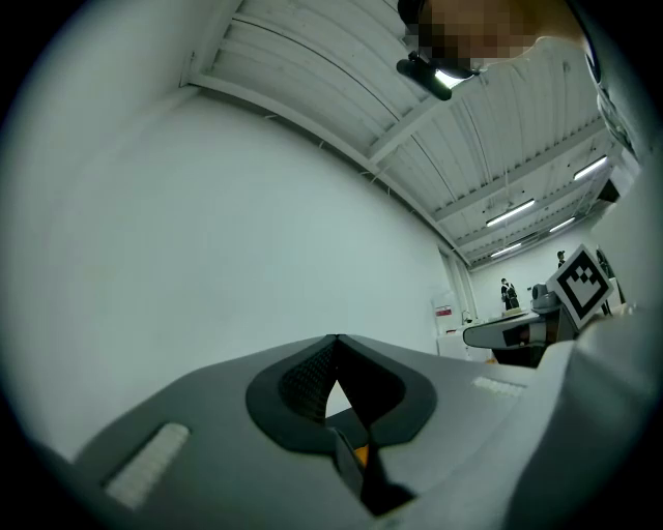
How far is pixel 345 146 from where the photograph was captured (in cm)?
126.1

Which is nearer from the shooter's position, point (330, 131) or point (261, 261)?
point (261, 261)

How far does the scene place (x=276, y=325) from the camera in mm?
595

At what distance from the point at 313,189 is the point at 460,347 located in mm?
1928

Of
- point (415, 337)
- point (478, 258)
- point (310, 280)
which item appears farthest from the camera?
point (478, 258)

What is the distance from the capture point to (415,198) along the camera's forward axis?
213.3 cm

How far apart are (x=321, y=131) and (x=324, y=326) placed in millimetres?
1512

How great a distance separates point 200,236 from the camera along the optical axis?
1.696 ft

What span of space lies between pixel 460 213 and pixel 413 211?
3.939 ft

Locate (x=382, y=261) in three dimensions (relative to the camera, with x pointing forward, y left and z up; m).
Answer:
(1.227, -0.400, 0.020)

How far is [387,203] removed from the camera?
1770 mm

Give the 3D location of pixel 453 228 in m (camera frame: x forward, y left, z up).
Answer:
(2.900, -2.630, 0.783)

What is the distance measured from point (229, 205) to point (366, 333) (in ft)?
3.250

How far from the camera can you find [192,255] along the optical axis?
1.574ft

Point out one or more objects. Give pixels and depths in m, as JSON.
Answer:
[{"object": "wall", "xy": [206, 208], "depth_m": 0.561}]

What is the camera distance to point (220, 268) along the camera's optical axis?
53.5 centimetres

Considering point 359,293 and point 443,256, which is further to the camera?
point 443,256

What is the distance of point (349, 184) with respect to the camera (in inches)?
53.61
